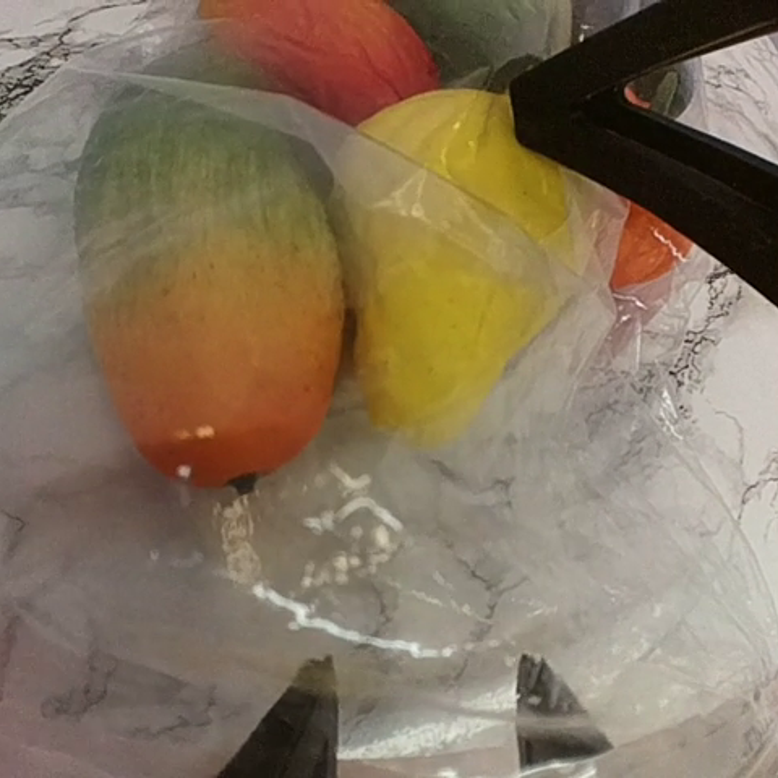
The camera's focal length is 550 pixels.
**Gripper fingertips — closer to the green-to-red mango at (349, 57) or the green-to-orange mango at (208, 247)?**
Relative to the fingertips, the closer of the green-to-red mango at (349, 57) and the green-to-orange mango at (208, 247) is the green-to-orange mango.

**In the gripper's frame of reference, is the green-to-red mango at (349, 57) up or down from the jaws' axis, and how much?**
The up/down offset of the green-to-red mango at (349, 57) from the tool axis, in the gripper's own frame, is 0.121 m up.

